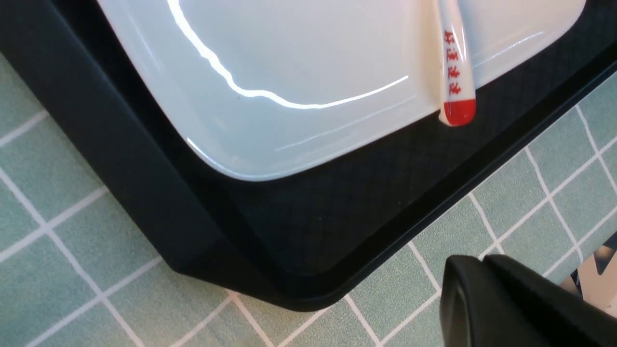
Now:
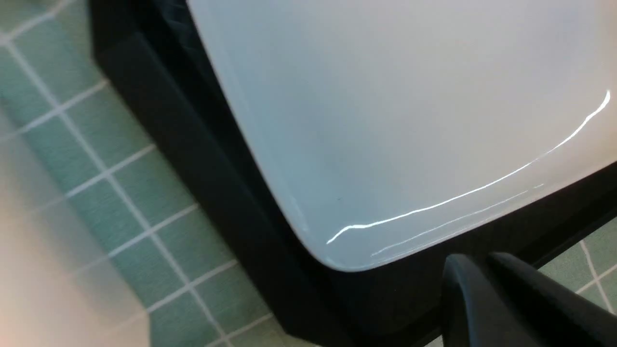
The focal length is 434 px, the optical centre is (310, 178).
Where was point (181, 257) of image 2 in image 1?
[26, 187]
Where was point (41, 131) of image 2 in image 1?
out of view
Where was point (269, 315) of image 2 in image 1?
[157, 259]
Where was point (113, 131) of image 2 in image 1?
out of view
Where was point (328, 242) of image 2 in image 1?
[220, 146]
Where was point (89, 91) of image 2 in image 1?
out of view
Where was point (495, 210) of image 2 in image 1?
[426, 107]
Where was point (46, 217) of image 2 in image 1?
out of view
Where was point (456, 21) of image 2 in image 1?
out of view
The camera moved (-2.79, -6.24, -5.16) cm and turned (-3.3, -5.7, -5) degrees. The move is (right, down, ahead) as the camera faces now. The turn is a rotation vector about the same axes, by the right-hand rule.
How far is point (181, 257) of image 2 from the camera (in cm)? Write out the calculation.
Same point in image 1: (26, 187)
Lens distortion: small
With the camera's turn undone = (26, 187) rotated by (3.3, 5.7, 5) degrees = (85, 141)
Parallax in y = 141 - 257 = -116 px
Pixels from centre = 141 - 178 = -37 px
Depth = (focal length * move down - pixels from centre * move ahead) / parallax = (434 * (-6.24) - (-37) * (-5.16)) / (-116) = (-2708.16 - 190.92) / (-116) = -2899.08 / (-116) = 25.0 cm
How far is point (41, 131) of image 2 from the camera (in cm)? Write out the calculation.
Same point in image 1: out of view, so can't triangulate
Estimated depth ≈ 22.1 cm
